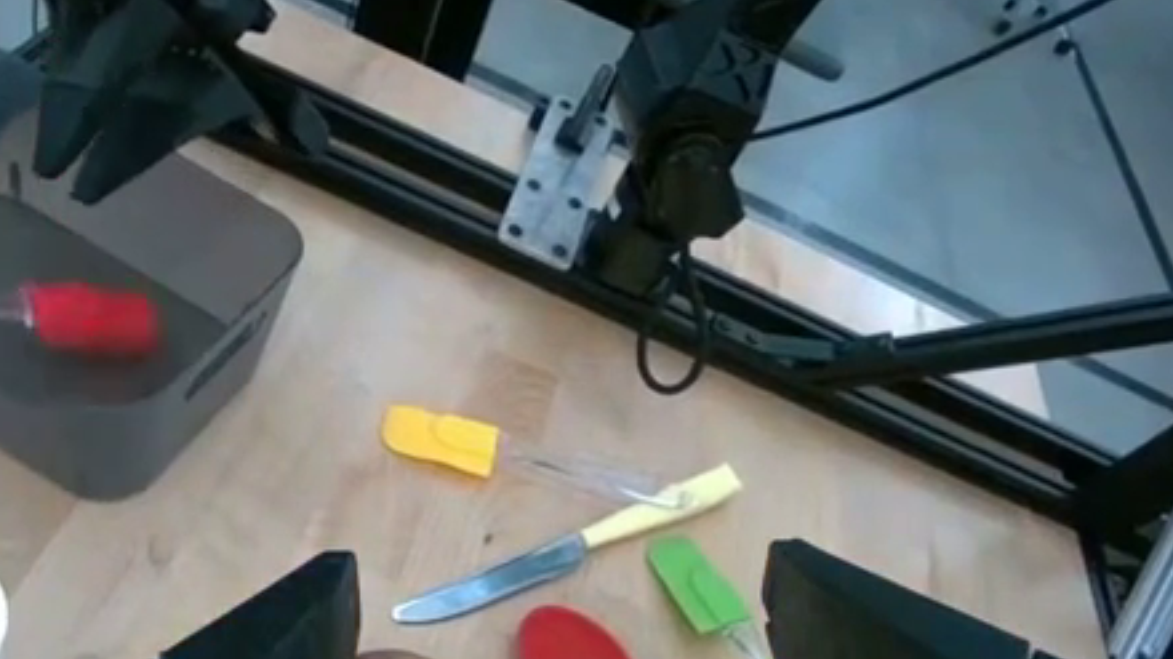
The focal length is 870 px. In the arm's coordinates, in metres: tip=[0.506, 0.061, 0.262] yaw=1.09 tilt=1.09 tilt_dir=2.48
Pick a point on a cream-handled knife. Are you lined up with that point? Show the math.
Cream-handled knife: pixel (699, 494)
Going straight down, the gripper lands: below the picture
Error right in the picture ≈ 0.199 m
Error up in the picture ≈ 0.226 m
Picture right, in the arm's axes = (cos(yaw), sin(yaw)) = (cos(1.09), sin(1.09)) = (0.462, 0.887)
Picture up, in the arm's axes = (-sin(yaw), cos(yaw)) = (-0.887, 0.462)
Move = error right * picture right + error up * picture up = 0.199 * (0.462, 0.887) + 0.226 * (-0.887, 0.462) = (-0.109, 0.281) m
Target = tip + move = (0.506, 0.061) + (-0.109, 0.281) = (0.397, 0.342) m
Length of the move = sqrt((-0.109)^2 + 0.281^2) = 0.301 m
Lined up (within 0.02 m)? 0.301 >= 0.02, so no
